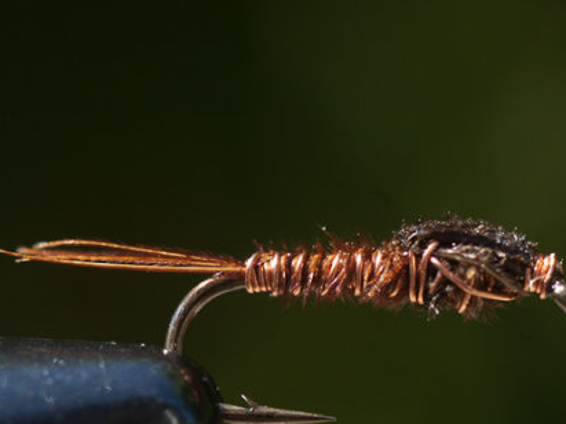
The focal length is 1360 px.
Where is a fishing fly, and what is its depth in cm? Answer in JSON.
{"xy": [353, 271], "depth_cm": 3.7}
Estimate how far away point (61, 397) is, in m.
0.030
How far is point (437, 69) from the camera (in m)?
0.048
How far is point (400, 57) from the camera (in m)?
0.048
